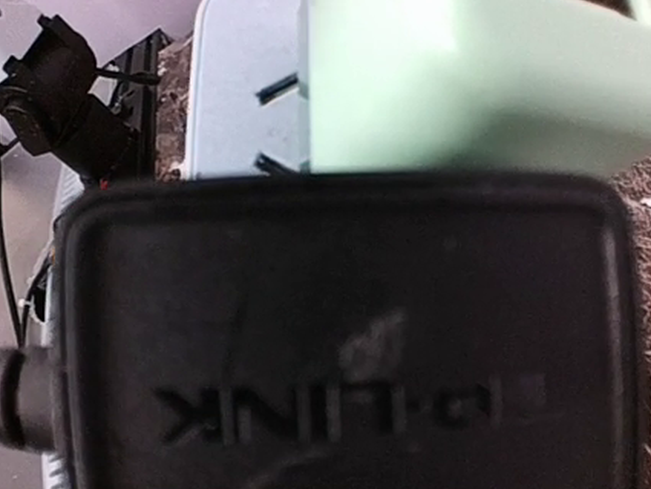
estimated depth of the point at (45,201) - 19.6 inches
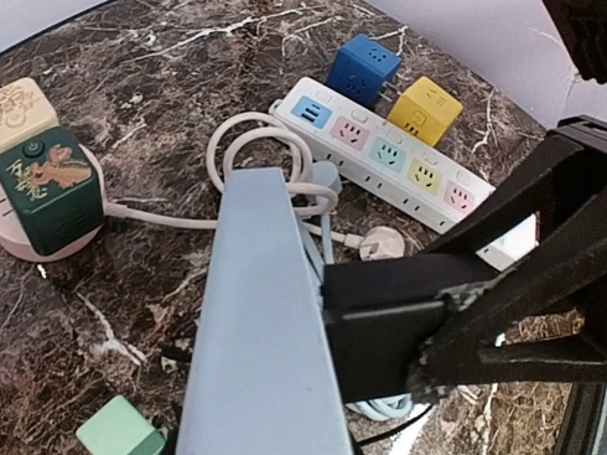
estimated depth of the point at (58,229) - 9.3 inches
